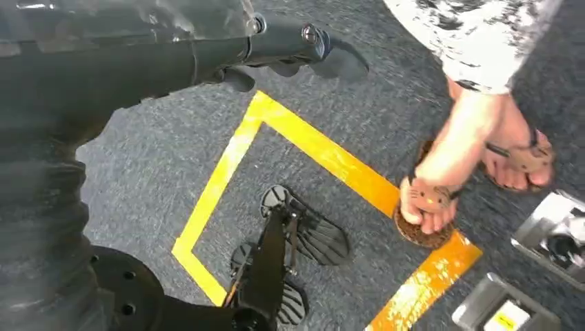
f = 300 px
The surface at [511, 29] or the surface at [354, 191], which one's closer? The surface at [511, 29] is nearer the lens.
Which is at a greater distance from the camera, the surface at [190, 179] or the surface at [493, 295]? The surface at [190, 179], I'd say.
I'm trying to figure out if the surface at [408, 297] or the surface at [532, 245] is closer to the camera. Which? The surface at [532, 245] is in front.
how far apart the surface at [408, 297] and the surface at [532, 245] That's roughly 7.6 inches.
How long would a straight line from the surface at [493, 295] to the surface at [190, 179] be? Straight line: 24.4 inches.
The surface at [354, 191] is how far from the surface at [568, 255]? Somewhere around 11.7 inches.
